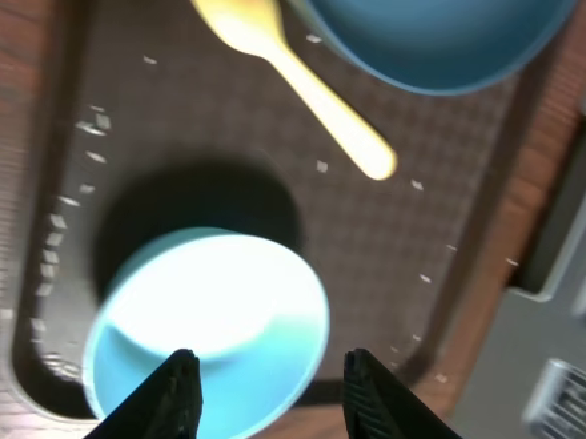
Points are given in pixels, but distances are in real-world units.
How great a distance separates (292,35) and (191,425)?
0.20 meters

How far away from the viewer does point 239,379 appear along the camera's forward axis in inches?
10.01

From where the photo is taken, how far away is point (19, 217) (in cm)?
19.1

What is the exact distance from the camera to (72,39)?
179 millimetres

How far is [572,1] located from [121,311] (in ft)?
0.96

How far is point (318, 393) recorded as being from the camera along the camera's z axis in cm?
31.4

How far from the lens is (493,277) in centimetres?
37.4

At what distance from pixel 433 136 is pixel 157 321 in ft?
0.69

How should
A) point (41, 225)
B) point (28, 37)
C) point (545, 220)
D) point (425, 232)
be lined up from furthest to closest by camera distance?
1. point (545, 220)
2. point (425, 232)
3. point (41, 225)
4. point (28, 37)

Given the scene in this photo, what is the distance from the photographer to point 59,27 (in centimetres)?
17.7

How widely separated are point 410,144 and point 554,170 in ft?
0.54

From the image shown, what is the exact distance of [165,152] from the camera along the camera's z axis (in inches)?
8.36

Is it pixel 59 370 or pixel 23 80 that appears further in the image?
pixel 59 370

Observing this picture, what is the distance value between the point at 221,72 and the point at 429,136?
0.485 feet

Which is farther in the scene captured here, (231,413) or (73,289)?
(231,413)

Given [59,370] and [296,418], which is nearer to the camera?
[59,370]

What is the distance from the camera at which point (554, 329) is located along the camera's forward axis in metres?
0.35

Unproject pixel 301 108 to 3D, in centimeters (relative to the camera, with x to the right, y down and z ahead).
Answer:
(0.4, -6.2, 24.0)

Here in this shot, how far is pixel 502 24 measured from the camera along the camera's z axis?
0.823 ft

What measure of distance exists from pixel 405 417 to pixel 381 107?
0.23m

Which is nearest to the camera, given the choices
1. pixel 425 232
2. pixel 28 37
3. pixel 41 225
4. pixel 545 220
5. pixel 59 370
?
pixel 28 37

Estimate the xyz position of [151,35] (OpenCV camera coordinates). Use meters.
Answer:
(-0.065, -0.084, 0.193)

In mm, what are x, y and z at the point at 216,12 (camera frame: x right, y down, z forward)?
(-36, -97, 200)
